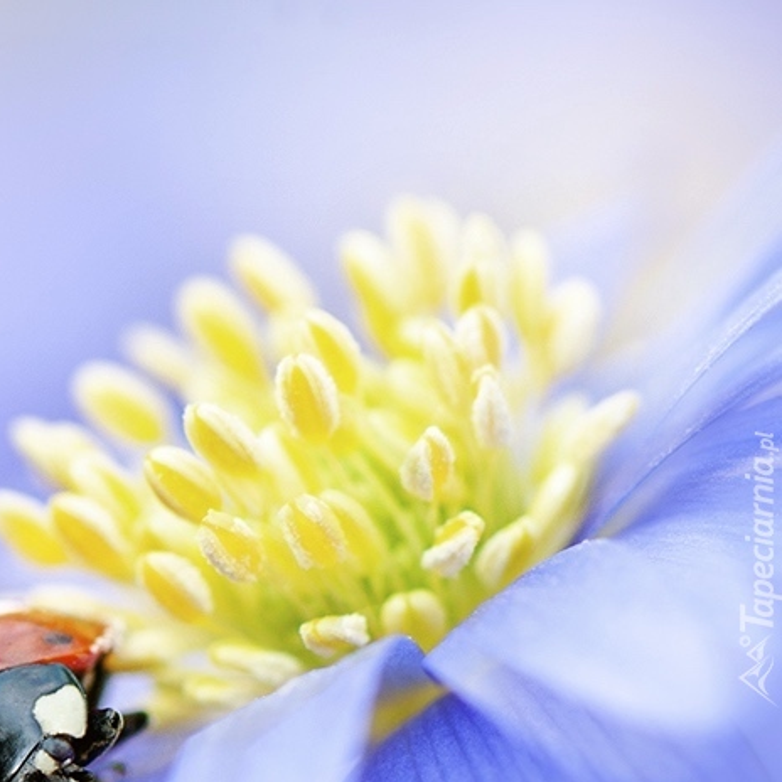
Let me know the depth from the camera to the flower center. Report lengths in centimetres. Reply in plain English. 5.7 centimeters, roughly.
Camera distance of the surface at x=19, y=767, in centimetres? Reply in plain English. Close to 5.1 centimeters.
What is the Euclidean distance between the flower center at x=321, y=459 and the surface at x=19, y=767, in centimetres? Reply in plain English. It comes to 1.0 centimeters.
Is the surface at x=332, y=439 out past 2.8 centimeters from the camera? yes
